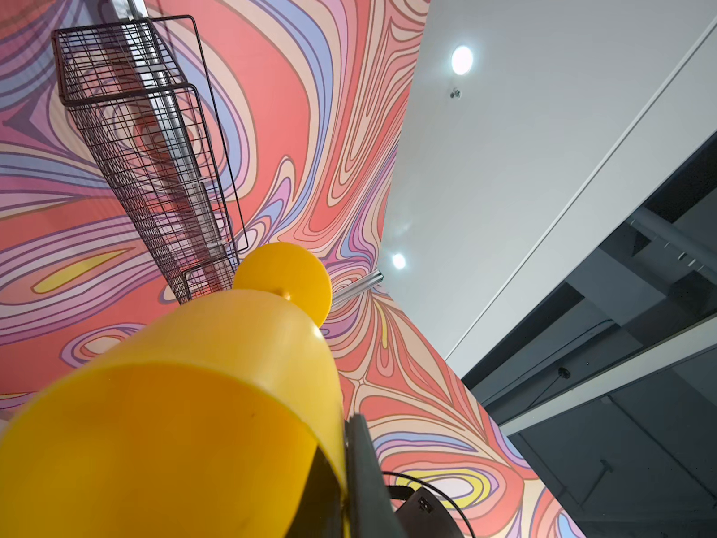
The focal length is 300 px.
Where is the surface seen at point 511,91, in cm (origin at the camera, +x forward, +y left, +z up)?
(150.9, -73.9, 80.9)

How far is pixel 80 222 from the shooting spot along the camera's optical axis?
0.420 m

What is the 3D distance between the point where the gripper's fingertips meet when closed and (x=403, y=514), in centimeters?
20.5

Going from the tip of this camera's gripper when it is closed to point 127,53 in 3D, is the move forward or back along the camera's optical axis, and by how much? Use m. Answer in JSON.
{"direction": "forward", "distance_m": 0.213}

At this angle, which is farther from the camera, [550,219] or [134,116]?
[550,219]

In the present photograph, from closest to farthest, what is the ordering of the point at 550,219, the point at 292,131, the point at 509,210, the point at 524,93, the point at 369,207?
the point at 292,131, the point at 369,207, the point at 524,93, the point at 550,219, the point at 509,210

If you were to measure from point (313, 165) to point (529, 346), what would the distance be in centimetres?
271.7

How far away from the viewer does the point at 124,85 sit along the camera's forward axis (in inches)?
13.83

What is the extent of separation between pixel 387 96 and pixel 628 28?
3.696 feet

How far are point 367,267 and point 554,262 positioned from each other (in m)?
1.247

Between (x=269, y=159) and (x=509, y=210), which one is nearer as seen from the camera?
(x=269, y=159)

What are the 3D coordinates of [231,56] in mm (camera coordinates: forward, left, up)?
(407, 181, 280)

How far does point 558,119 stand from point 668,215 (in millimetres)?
786

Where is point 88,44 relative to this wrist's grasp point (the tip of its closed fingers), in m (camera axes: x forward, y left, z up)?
(0.214, 0.292, 0.283)

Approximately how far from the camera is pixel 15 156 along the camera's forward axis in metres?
0.330

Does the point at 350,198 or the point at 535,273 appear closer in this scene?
the point at 350,198

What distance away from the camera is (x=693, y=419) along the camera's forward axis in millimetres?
2332

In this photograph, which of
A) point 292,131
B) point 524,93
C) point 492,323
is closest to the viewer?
point 292,131

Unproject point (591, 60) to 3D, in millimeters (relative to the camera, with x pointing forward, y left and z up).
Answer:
(1250, -915, 774)

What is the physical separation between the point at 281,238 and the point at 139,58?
0.440m

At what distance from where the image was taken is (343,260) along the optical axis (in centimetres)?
95.0

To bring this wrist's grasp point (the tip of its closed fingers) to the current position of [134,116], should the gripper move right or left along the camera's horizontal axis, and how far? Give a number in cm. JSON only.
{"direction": "left", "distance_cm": 29.4}

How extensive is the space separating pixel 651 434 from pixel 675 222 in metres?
1.906

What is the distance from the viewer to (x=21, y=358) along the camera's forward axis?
49.5 cm

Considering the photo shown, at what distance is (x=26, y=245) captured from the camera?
0.394m

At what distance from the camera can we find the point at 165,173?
0.449 metres

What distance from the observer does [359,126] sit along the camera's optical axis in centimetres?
64.0
